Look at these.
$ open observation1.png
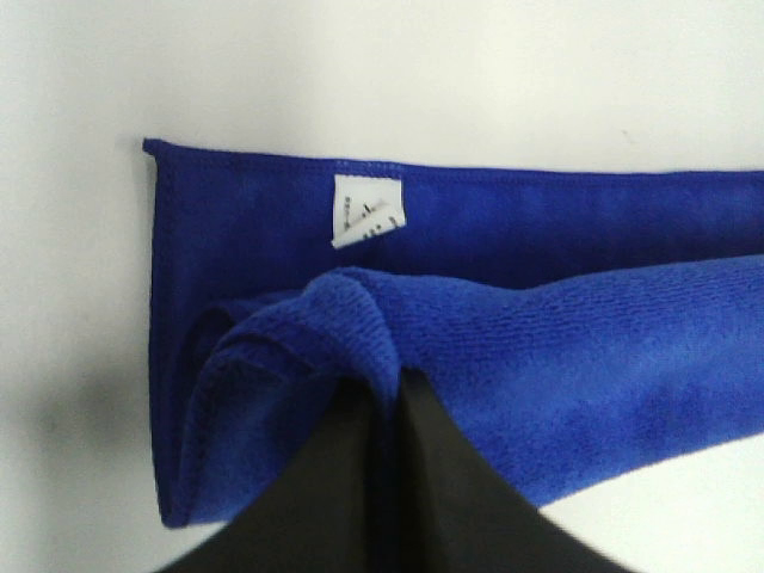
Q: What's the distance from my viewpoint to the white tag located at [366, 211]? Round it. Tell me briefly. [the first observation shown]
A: Approximately 8 in.
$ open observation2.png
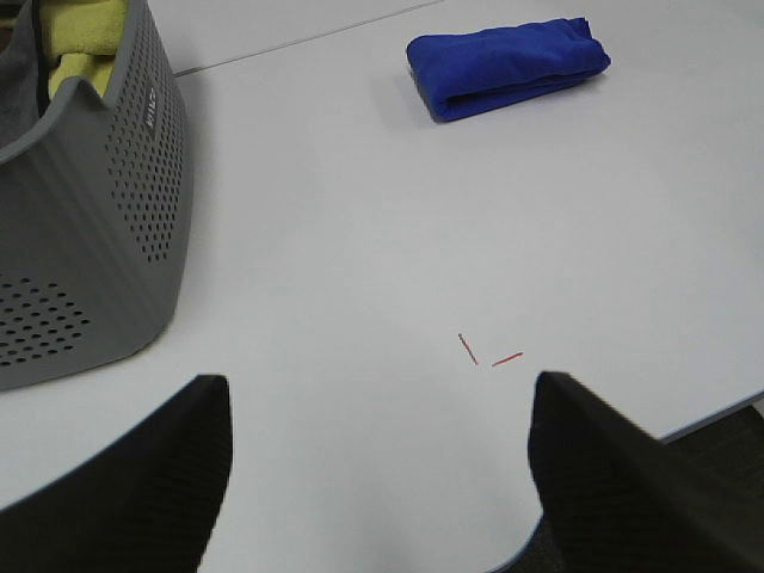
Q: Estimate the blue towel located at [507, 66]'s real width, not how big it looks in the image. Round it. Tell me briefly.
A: Best guess: 3 in.
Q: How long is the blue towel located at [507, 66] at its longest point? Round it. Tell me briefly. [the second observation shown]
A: close to 7 in
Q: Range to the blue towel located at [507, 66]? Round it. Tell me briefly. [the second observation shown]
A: Roughly 22 in from the viewpoint.
